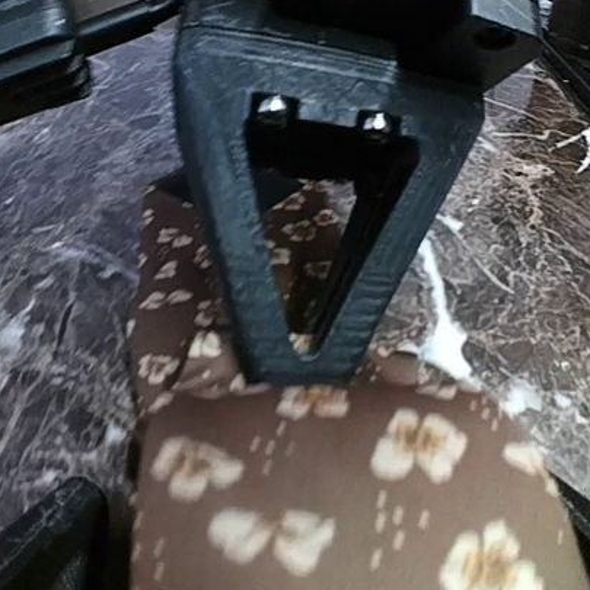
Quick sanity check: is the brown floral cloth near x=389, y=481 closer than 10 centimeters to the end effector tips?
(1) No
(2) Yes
2

